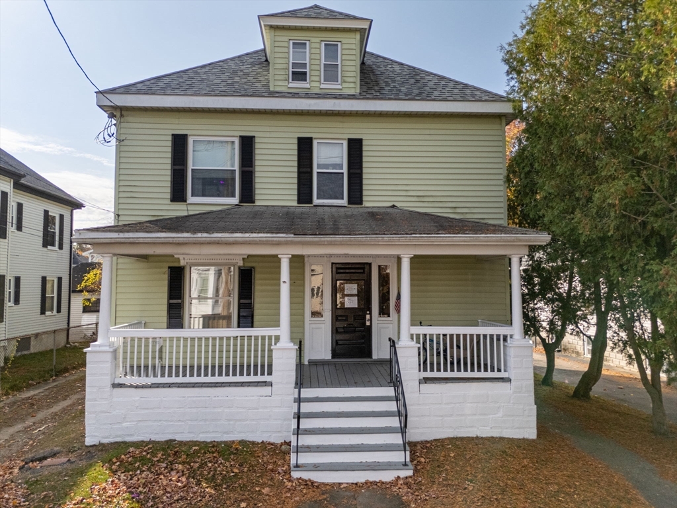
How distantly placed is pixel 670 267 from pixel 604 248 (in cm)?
128

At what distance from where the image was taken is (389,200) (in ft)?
30.5

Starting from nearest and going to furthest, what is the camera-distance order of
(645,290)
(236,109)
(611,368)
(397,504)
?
(397,504) → (645,290) → (236,109) → (611,368)

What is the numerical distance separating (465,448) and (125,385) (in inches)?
227

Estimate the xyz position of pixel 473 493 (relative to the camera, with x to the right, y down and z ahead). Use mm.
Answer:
(1814, 3207, 5410)

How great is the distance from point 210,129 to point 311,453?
6.98 metres

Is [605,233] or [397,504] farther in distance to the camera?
[605,233]

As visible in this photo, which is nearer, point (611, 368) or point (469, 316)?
point (469, 316)

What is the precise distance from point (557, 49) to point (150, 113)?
8359 mm

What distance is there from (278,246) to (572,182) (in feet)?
18.0

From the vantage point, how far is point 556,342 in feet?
35.9

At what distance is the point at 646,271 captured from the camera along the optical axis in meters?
6.55

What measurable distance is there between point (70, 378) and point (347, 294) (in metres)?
9.66

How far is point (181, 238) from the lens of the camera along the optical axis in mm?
6887

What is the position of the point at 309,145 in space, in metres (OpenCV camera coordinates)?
(-0.66, -2.47, 9.20)

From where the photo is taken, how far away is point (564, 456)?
6.59 metres

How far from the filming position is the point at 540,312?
1064 centimetres

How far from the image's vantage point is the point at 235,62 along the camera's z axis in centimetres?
1055

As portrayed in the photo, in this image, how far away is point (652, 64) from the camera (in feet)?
19.4

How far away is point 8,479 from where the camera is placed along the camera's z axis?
18.9ft

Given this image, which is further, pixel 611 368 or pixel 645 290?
pixel 611 368

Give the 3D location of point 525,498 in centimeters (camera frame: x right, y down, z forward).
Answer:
(249, 324, 535)

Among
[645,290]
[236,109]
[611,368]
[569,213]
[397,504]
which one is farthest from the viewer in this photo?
[611,368]
